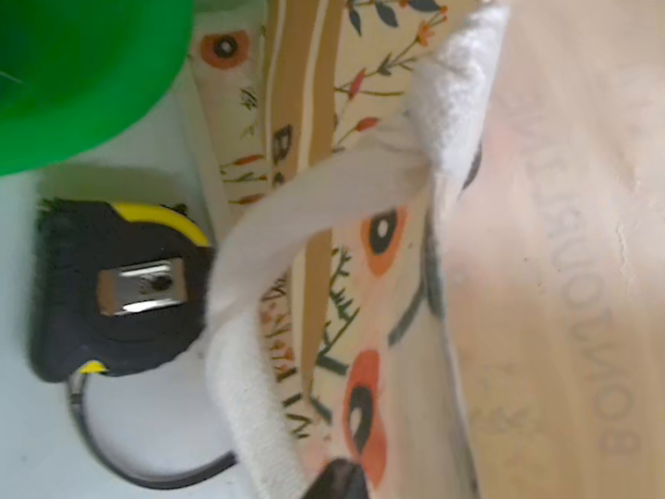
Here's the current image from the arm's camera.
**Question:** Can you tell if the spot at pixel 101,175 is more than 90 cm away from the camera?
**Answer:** No.

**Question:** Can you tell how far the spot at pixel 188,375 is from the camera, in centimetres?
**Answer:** Its depth is about 35.5 cm.

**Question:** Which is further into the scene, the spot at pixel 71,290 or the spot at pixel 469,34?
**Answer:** Farther: the spot at pixel 71,290

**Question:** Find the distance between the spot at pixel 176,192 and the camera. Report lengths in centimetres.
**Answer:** Roughly 36.1 cm.

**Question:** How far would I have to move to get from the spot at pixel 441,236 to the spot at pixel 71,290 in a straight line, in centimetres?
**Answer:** Roughly 23.3 cm in a straight line.

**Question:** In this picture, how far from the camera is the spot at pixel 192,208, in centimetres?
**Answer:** Roughly 36.4 cm.

